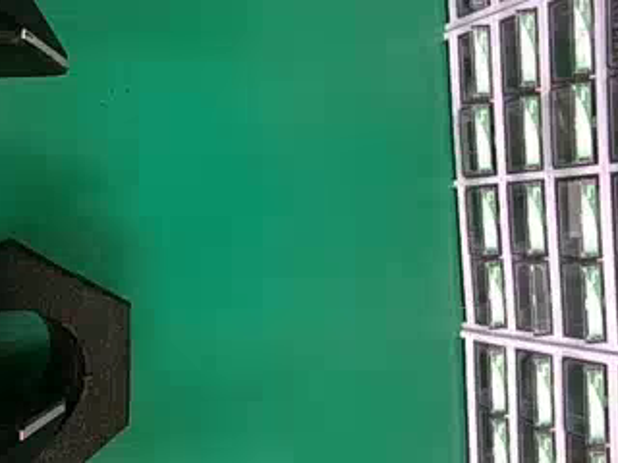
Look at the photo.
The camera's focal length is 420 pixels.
(1) Depth to the point at (514, 325), please. In mm, please.
Solution: 446
(2) depth of the point at (306, 253)
In mm, please.
Solution: 323
(3) Am I right that the point at (593, 155) is closer to the camera than the point at (263, 197), or not? (Y/N)
Solution: N
